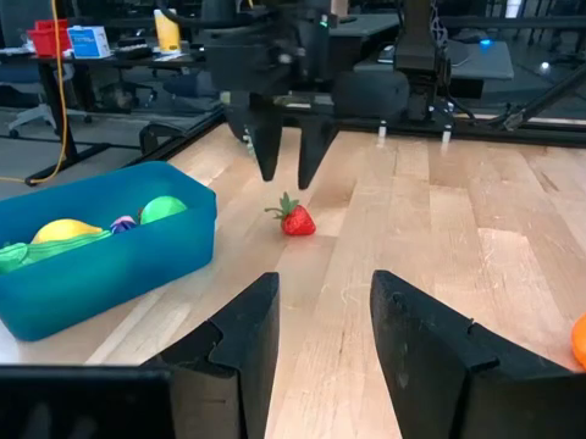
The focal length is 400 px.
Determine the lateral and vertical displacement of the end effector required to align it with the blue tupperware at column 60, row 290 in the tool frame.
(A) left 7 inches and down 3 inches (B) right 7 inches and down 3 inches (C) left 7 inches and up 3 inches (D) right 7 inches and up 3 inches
A
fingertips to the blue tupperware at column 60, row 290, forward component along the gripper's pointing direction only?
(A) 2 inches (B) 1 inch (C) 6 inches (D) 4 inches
C
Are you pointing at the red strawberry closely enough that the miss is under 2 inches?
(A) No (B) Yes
A
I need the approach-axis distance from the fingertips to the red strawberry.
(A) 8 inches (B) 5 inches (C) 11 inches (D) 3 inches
C
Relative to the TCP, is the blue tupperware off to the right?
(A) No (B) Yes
A
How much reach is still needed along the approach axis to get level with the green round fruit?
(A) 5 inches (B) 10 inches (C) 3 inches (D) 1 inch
B
